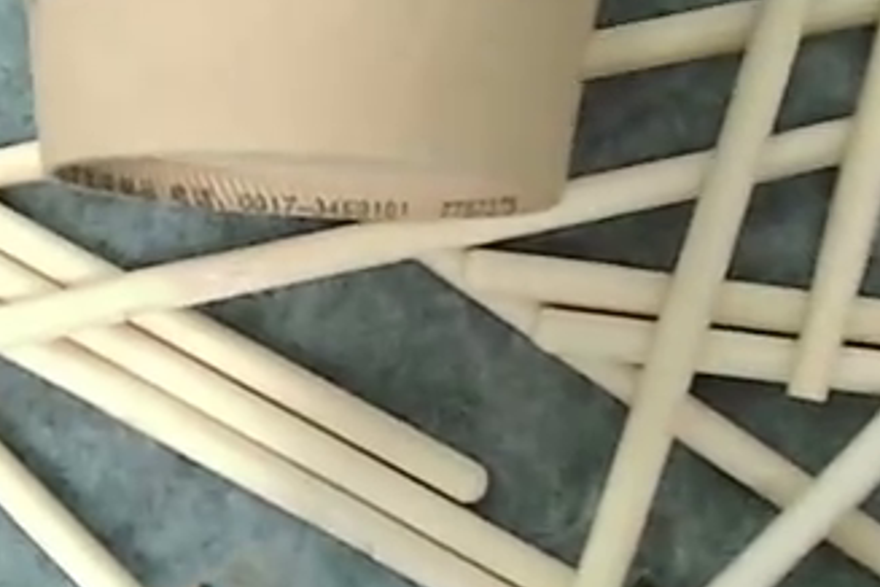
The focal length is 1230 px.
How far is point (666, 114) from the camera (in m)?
0.145
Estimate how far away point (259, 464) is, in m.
0.145
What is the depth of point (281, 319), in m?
0.147
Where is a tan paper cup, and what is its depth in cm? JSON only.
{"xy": [332, 20], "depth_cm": 9.3}
